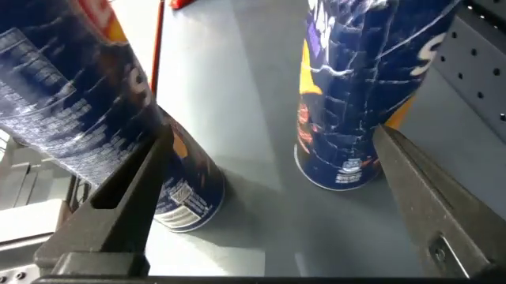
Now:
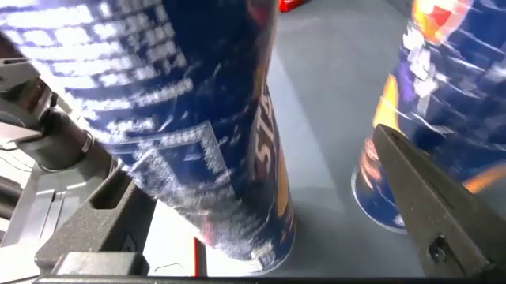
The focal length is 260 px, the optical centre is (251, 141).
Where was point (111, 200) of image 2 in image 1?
on the gripper
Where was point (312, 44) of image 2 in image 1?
[270, 19]
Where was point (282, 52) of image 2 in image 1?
[241, 26]
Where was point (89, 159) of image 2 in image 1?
hidden
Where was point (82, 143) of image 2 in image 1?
hidden
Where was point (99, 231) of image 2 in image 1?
on the gripper
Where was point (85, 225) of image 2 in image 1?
on the gripper
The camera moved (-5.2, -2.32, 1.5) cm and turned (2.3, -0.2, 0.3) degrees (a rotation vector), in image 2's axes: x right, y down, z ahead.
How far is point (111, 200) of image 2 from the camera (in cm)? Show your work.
Same point in image 1: it moves with the camera, so can't triangulate
Depth by eye: about 8.6 cm
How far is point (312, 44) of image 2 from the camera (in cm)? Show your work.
Same point in image 1: (270, 19)
Lens distortion: small
Corrected for the turn = (270, 19) rotated by (-2.3, 0.2, -0.3) degrees = (270, 31)
Shift in x = 270 - 312 = -42 px
Pixels from centre = 270 - 251 = 19 px
Depth = (focal length * move right - pixels from centre * move ahead) / shift = (260 * (-5.2) - 19 * 1.5) / (-42) = (-1352 - 28.5) / (-42) = -1380.5 / (-42) = 32.9 cm
